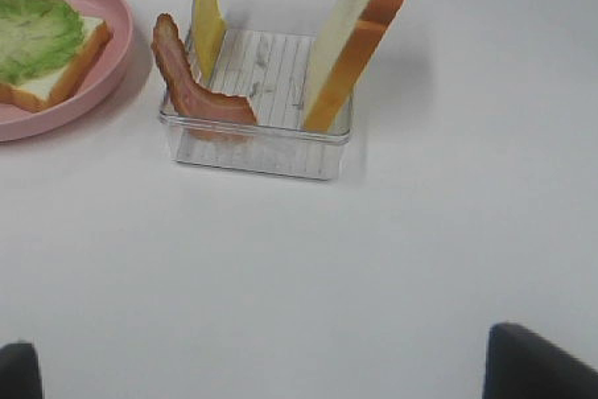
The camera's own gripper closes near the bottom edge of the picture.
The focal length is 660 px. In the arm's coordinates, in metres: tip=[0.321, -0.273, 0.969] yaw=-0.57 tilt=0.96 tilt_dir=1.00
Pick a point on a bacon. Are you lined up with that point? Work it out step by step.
Bacon: pixel (196, 102)
Going straight down, the gripper lands: below the image
Error right in the image: about -0.032 m
Error up in the image: about 0.283 m
Image right, in the arm's axes = (cos(yaw), sin(yaw)) = (cos(-0.57), sin(-0.57)) = (0.842, -0.540)
Image up, in the arm's axes = (-sin(yaw), cos(yaw)) = (0.540, 0.842)
Move = error right * image right + error up * image up = -0.032 * (0.842, -0.540) + 0.283 * (0.540, 0.842) = (0.126, 0.256) m
Goal = tip + move = (0.321, -0.273) + (0.126, 0.256) = (0.447, -0.017) m
Length of the move = sqrt(0.126^2 + 0.256^2) = 0.285 m
Lined up (within 0.02 m)? 0.285 >= 0.02, so no
